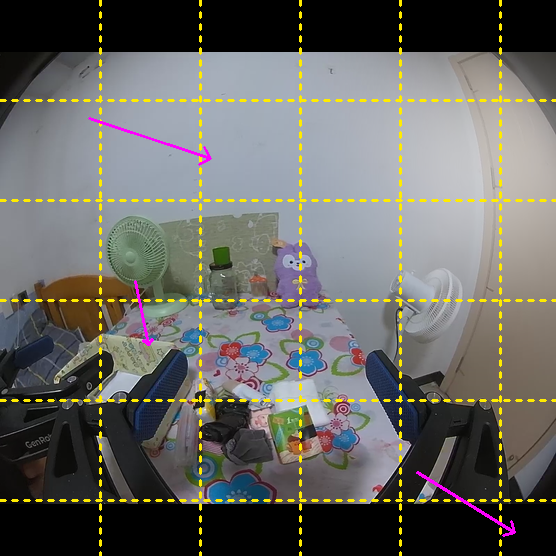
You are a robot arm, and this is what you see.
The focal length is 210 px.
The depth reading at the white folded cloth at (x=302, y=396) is 295 mm.
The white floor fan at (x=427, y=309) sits 607 mm from the camera.
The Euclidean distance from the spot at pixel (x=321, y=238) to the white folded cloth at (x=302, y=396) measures 571 mm.
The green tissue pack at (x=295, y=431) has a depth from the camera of 224 mm.
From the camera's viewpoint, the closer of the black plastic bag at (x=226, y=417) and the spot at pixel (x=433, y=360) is the black plastic bag at (x=226, y=417).
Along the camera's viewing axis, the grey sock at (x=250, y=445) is 204 mm out.
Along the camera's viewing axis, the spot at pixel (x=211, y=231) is 712 mm out.
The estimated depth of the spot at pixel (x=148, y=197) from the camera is 646 mm.
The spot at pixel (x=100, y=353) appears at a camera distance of 108 mm.
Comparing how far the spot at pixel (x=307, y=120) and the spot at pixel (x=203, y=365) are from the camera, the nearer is the spot at pixel (x=203, y=365).
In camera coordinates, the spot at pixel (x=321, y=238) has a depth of 734 mm.
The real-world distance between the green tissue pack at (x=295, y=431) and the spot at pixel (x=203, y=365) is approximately 252 mm.
